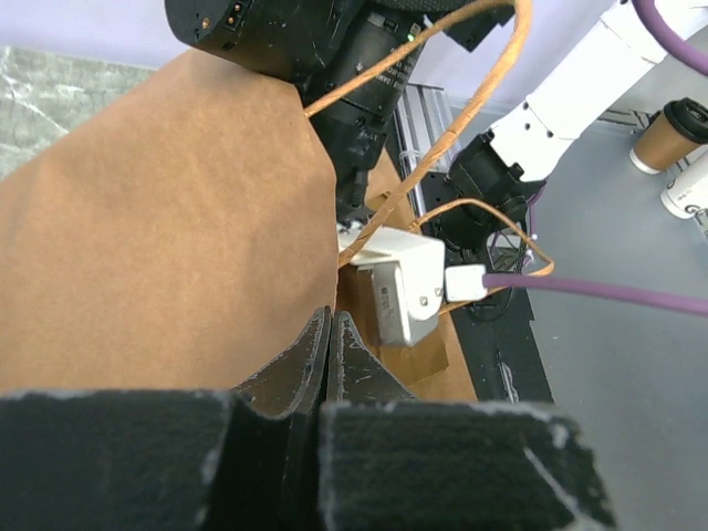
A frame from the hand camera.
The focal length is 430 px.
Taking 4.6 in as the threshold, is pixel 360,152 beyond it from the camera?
yep

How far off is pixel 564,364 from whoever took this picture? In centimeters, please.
49.9

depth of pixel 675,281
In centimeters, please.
62.3

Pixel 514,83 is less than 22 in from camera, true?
nope

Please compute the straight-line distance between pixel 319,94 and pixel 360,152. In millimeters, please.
35

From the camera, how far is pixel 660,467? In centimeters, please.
46.5

